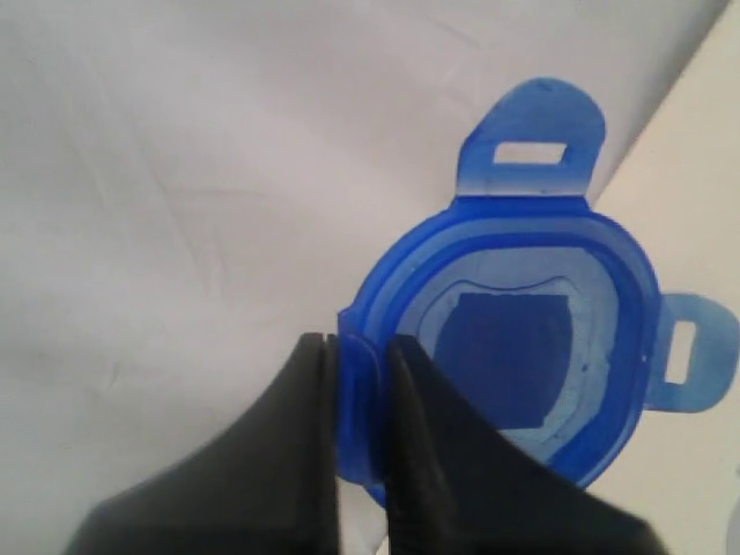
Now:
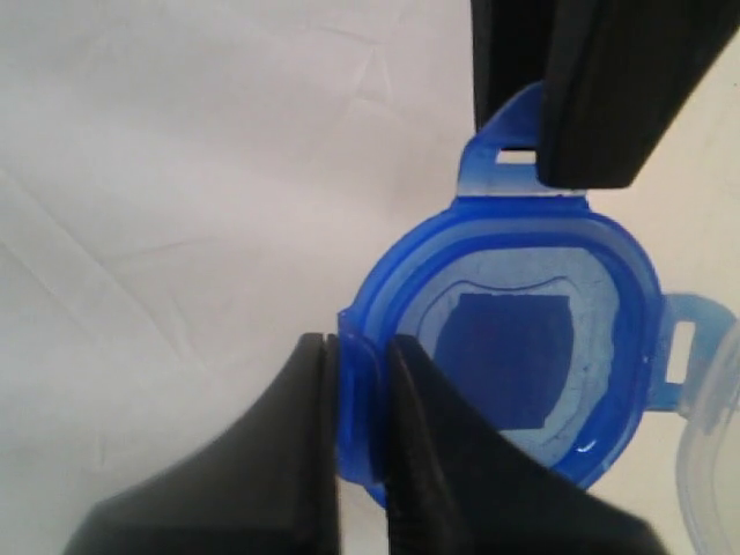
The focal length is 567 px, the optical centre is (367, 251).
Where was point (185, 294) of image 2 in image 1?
[230, 239]
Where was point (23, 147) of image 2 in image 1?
[115, 54]
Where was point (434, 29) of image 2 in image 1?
[534, 44]
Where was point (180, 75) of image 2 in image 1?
[282, 24]
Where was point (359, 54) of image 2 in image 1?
[456, 49]
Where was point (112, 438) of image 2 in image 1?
[126, 360]
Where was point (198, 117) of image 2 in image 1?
[287, 70]
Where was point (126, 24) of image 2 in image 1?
out of view
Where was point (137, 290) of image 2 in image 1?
[186, 223]
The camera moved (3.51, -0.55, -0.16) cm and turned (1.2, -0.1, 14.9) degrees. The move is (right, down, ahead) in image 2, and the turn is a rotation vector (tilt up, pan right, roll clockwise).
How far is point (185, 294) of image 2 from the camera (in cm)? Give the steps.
In image 1: (230, 239)
Lens distortion: small
Without the rotation = (230, 239) rotated by (-1.2, 0.1, -14.9) degrees = (234, 286)
Disparity in x = 234 - 185 = 49 px
Pixels from centre = 234 - 367 = -133 px
Depth = (focal length * move right - pixels from centre * move ahead) / disparity = (567 * 3.51 - (-133) * (-0.16)) / 49 = (1990.17 - 21.28) / 49 = 1968.89 / 49 = 40.2 cm
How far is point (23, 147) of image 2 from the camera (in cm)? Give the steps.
In image 1: (115, 54)
Lens distortion: small
Without the rotation = (115, 54) rotated by (-1.2, 0.1, -14.9) degrees = (77, 138)
Disparity in x = 77 - 23 = 54 px
Pixels from centre = 77 - 367 = -290 px
Depth = (focal length * move right - pixels from centre * move ahead) / disparity = (567 * 3.51 - (-290) * (-0.16)) / 54 = (1990.17 - 46.4) / 54 = 1943.77 / 54 = 36.0 cm
